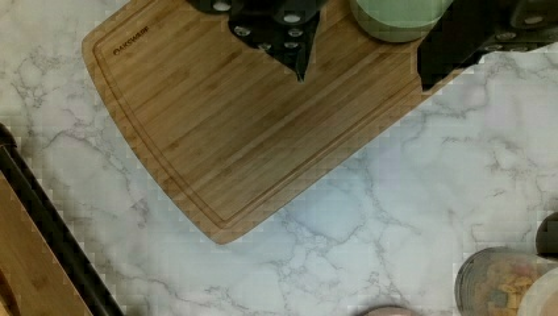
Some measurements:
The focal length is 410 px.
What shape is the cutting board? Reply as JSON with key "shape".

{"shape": "rectangle with rounded corners and slightly curved sides"}

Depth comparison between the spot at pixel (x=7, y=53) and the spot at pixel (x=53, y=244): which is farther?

the spot at pixel (x=7, y=53)

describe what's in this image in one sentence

A wrist-camera view of a marble-patterned surface with a wooden cutting board, a pale green round container at the top, dark gripper fingers at the top edge, and other items partly visible along the sides.

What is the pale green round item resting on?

It's on the wooden cutting board.

